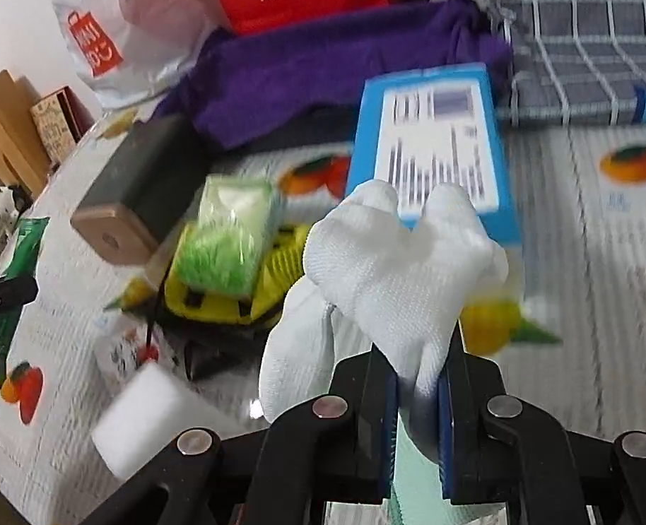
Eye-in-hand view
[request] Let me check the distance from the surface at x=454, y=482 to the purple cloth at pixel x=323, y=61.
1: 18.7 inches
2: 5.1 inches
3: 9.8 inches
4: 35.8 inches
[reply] 1
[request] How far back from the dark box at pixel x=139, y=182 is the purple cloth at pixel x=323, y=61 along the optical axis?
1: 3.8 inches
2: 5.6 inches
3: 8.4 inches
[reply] 2
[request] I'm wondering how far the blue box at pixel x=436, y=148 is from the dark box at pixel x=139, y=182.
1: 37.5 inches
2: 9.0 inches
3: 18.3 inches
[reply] 2
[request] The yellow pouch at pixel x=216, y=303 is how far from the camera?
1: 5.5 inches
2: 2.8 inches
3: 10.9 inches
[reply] 3
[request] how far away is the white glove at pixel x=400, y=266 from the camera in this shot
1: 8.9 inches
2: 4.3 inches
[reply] 2
